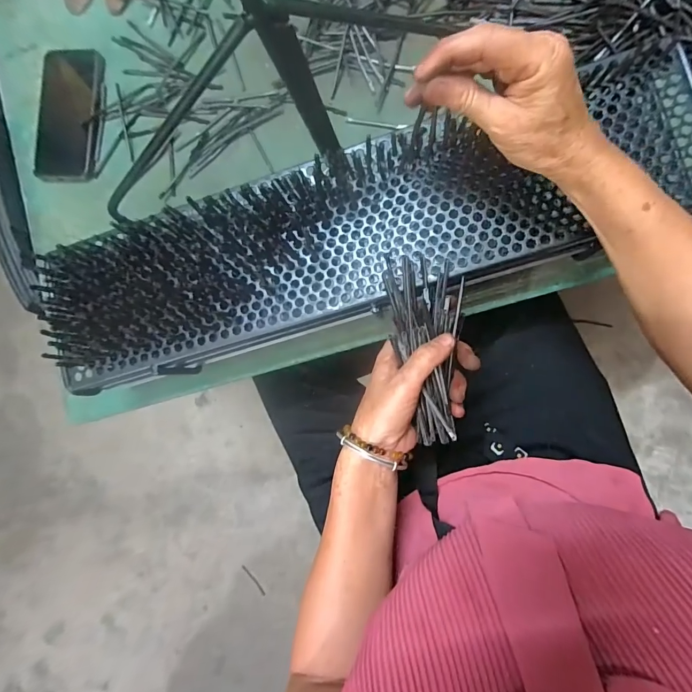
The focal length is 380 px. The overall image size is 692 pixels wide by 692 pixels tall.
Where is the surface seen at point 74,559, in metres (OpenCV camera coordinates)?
(-0.816, 0.643, 1.234)

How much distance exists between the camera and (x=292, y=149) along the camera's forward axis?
0.444 metres

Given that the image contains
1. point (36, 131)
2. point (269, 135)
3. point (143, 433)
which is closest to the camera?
point (269, 135)

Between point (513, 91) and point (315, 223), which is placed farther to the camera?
point (315, 223)

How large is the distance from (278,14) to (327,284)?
18.8 cm

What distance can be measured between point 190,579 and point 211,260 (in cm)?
117.7

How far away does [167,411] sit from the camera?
3.656ft

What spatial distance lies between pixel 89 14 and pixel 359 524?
2.255 feet

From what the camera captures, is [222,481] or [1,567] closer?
[222,481]

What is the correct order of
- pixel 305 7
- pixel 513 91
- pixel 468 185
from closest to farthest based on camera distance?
pixel 305 7, pixel 513 91, pixel 468 185

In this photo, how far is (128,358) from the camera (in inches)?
14.76

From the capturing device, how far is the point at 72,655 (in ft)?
4.243

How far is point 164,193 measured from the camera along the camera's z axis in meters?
0.467

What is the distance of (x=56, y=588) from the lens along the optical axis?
49.85 inches

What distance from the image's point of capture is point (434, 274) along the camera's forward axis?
1.047ft

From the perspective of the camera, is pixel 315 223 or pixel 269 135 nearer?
pixel 315 223

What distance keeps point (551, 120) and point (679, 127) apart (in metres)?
0.160

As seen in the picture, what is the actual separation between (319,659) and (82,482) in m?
1.150

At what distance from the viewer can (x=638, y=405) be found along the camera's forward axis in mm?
898

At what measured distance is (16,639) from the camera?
132.4 cm

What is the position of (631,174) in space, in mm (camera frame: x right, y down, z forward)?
(190, -114, 235)

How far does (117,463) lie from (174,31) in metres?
1.092

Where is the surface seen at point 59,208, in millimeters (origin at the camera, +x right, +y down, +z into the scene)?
(-353, -171, 490)
